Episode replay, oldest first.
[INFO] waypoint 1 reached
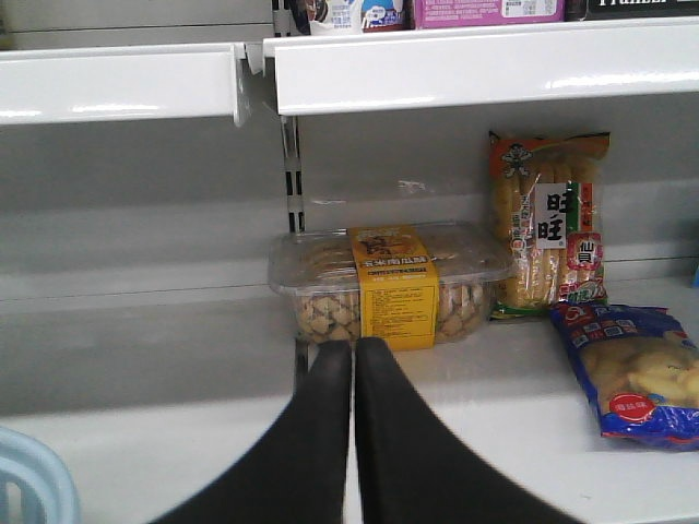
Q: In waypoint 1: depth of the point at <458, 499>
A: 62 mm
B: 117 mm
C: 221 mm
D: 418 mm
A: A: 62 mm
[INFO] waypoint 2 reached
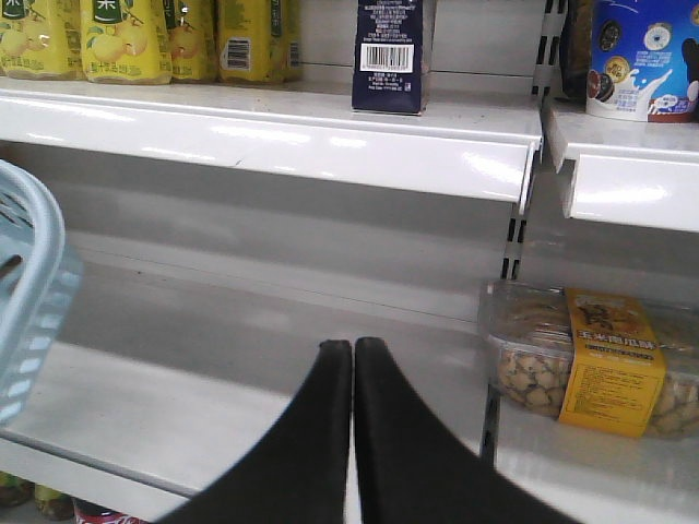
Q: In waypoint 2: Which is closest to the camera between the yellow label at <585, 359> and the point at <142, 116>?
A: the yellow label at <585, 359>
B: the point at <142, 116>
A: B: the point at <142, 116>
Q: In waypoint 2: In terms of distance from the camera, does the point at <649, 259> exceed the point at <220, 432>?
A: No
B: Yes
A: B: Yes
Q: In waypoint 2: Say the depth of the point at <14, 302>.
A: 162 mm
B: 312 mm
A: B: 312 mm
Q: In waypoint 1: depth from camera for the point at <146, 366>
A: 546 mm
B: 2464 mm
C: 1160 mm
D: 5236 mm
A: A: 546 mm
